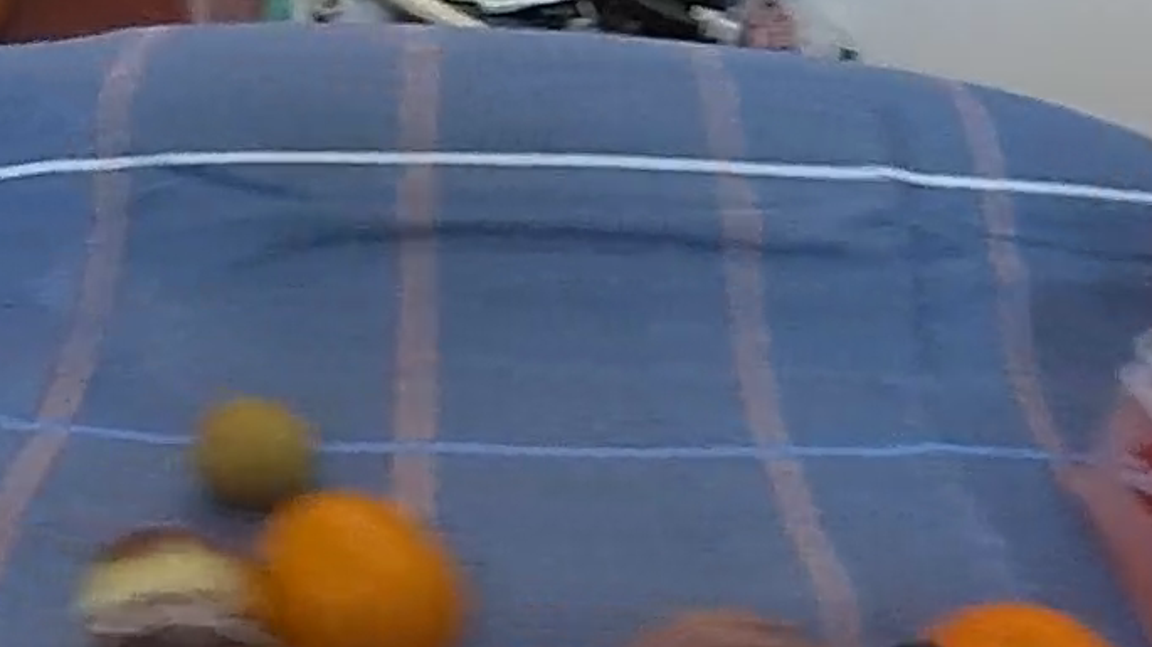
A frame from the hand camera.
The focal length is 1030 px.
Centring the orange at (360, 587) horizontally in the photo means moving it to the right.
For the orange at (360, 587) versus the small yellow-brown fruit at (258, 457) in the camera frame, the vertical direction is down.
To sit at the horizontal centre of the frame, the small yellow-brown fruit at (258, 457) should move right.
